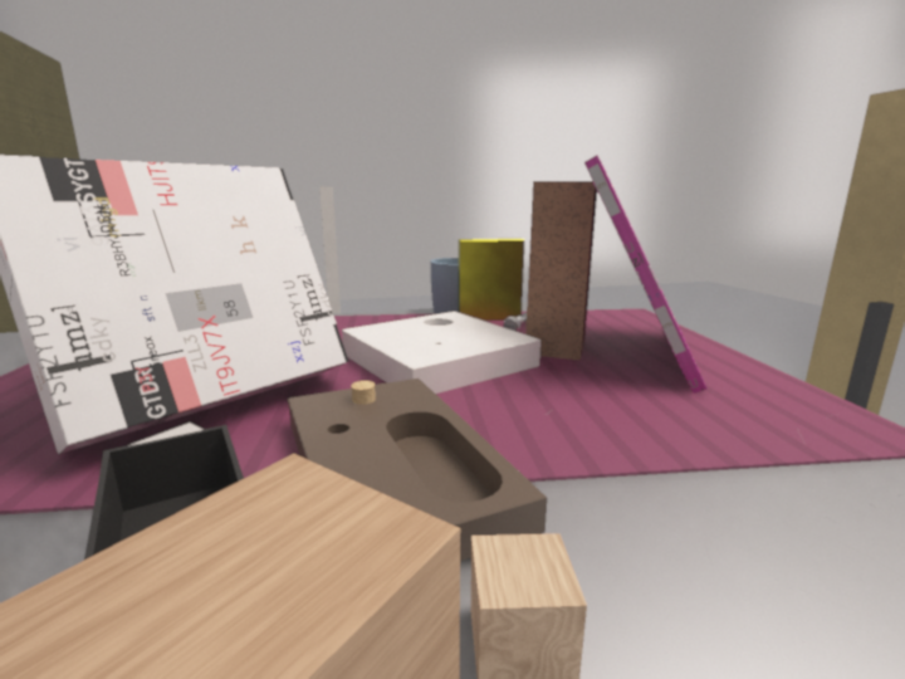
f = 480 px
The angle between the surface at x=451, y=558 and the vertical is 0°.
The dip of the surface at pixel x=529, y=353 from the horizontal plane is 90°.
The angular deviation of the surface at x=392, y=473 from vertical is 90°.
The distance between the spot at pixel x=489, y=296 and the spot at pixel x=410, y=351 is 7 inches.
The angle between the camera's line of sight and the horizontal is 17°.
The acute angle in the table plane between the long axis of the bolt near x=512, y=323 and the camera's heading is 29°.
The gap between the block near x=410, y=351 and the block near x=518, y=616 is 7 inches.
